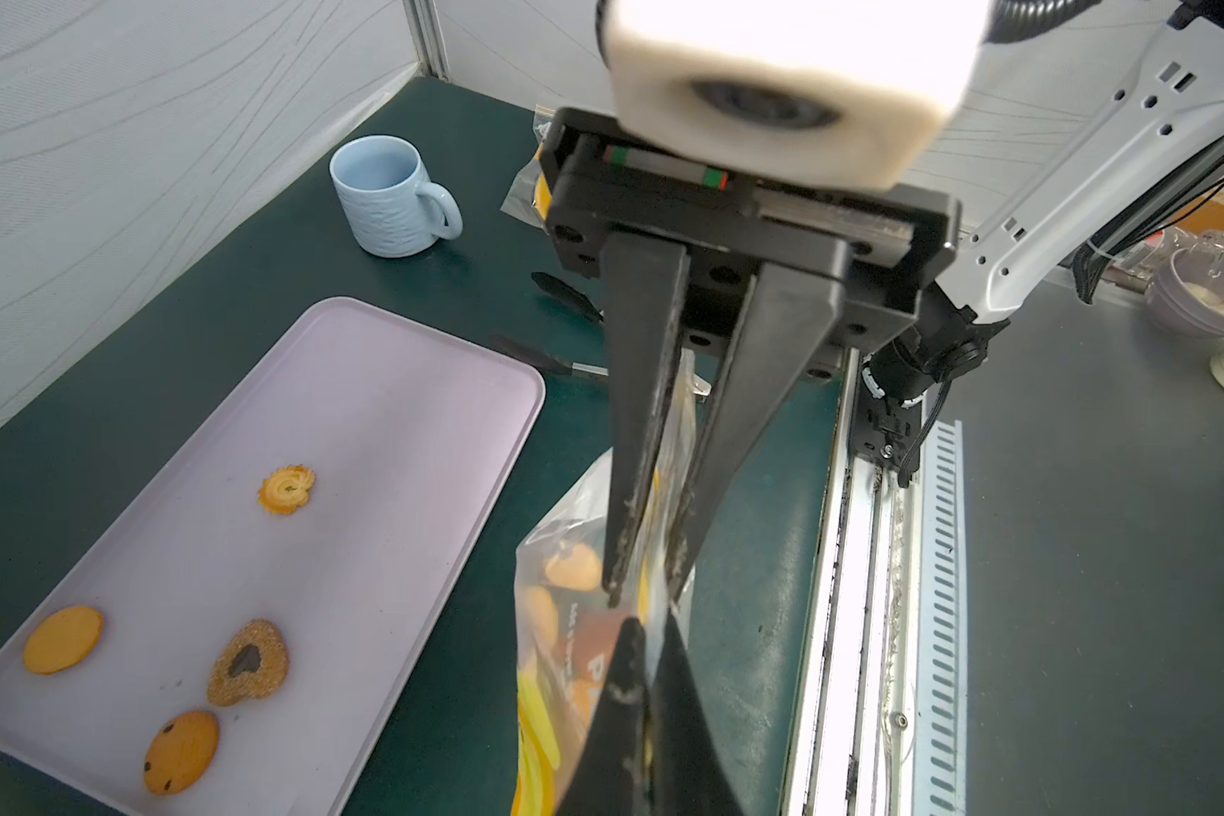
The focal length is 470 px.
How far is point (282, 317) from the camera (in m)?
0.50
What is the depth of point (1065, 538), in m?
0.46
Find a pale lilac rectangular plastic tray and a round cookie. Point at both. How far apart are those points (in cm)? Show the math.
Pale lilac rectangular plastic tray: at (379, 401), depth ≈ 45.9 cm
Round cookie: at (183, 747), depth ≈ 31.8 cm
Difference in the image plane ≈ 21.9 cm
Depth difference = 45.9 − 31.8 = 14.1 cm
Straight-line distance = √(difference in the image plane² + depth difference²) = √(21.9² + 14.1²) = 26.0 cm
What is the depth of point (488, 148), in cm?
66.5
